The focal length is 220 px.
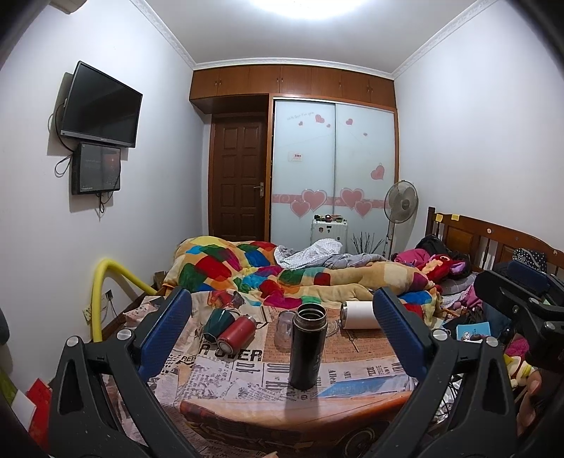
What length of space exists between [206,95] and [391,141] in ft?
7.74

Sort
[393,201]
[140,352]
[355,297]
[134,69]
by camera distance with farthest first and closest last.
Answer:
[393,201] > [134,69] > [355,297] > [140,352]

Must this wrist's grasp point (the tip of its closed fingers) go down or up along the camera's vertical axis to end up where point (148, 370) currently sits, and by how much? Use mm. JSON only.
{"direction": "down", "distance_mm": 24}

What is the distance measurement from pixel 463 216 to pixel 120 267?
248.9 centimetres

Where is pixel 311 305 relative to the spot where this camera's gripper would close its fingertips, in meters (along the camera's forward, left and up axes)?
(0.238, -0.051, -0.106)

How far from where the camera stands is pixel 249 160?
2980 mm

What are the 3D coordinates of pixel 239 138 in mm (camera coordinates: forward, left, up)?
(2929, 629, 1282)

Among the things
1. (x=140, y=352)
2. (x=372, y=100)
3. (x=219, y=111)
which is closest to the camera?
(x=140, y=352)

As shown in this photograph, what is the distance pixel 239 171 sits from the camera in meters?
3.01

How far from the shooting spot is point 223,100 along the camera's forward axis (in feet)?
7.68

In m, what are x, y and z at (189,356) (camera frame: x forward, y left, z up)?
(0.450, 0.240, -0.334)

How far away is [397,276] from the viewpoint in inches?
34.99

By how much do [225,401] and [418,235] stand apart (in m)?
2.22

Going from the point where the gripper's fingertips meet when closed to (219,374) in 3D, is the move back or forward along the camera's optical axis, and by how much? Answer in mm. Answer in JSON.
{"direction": "forward", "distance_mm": 273}

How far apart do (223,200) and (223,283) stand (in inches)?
92.12

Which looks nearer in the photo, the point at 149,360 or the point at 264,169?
the point at 149,360

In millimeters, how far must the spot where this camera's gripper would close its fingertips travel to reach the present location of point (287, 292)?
887

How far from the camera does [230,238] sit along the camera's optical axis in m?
3.19

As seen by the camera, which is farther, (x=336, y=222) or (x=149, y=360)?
(x=336, y=222)

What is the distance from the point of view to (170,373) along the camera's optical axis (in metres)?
0.39

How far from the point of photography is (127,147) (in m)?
1.26

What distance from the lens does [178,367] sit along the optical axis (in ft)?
1.34

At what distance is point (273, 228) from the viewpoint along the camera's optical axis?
2.51 m

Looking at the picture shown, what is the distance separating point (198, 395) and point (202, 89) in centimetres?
289.0

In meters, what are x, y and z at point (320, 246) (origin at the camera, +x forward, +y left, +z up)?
(1.361, -0.239, -0.120)

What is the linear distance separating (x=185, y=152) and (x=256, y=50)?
4.962 ft

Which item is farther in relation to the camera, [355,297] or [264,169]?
[264,169]
